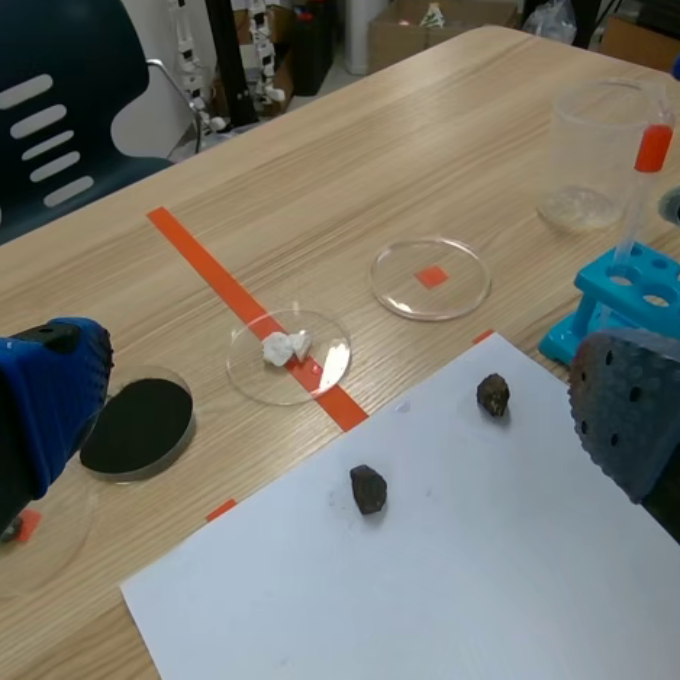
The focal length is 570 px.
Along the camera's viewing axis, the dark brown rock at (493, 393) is 35.0 centimeters out.
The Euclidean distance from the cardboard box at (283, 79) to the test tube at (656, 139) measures 200.6 centimeters.
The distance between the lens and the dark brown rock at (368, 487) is 32.0 centimeters.
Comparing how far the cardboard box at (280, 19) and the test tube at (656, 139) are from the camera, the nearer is the test tube.
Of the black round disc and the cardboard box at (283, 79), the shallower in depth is the black round disc.
